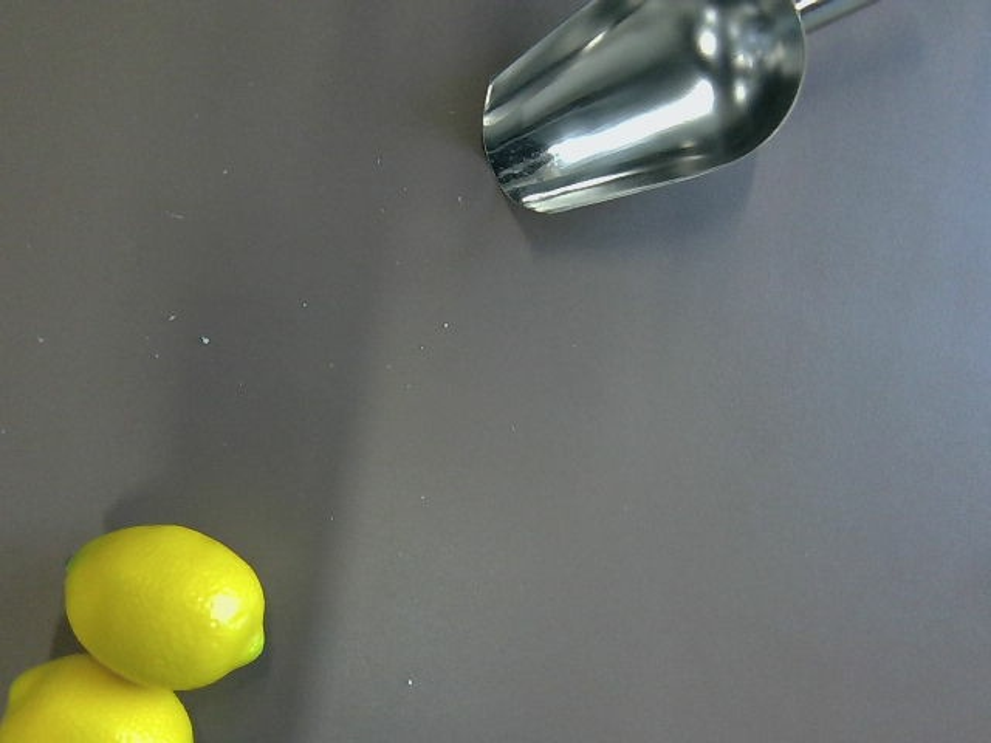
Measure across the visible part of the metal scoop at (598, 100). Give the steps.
Real size ~ 15.0 cm
Endpoints: (483, 131), (804, 46)
Size in the image = sqrt((804 - 483)**2 + (131 - 46)**2) = 332 px
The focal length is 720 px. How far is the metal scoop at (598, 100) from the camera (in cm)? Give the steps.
Distance = focal length * real size / size in the image = 720 * 15.0 / 332 = 32.5 cm
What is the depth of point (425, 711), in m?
0.366
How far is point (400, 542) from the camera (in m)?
0.362
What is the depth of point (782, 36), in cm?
32.3
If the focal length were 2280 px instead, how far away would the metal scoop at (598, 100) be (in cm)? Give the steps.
Distance = focal length * real size / size in the image = 2280 * 15.0 / 332 = 103.0 cm
